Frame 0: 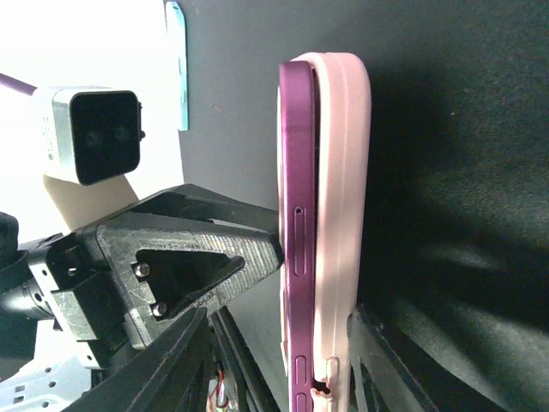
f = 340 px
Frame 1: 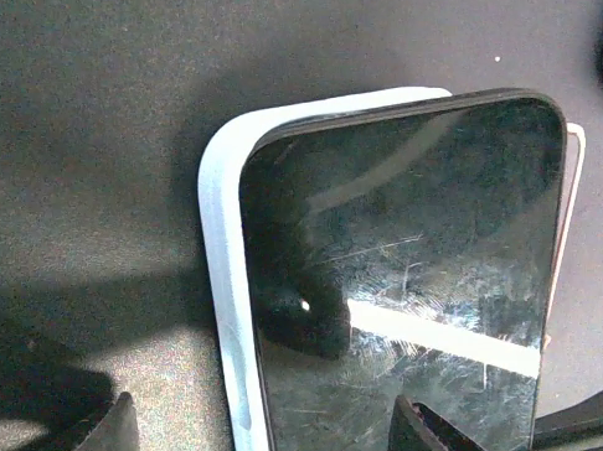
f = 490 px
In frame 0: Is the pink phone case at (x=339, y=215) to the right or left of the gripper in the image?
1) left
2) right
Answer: 2)
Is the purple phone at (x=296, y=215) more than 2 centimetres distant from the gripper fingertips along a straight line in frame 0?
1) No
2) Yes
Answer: 2)
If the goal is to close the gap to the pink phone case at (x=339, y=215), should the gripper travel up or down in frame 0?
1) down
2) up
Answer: 2)
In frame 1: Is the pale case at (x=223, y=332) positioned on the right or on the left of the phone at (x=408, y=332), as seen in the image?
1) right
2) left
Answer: 2)
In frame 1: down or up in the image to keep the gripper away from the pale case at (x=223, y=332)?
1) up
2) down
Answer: 2)
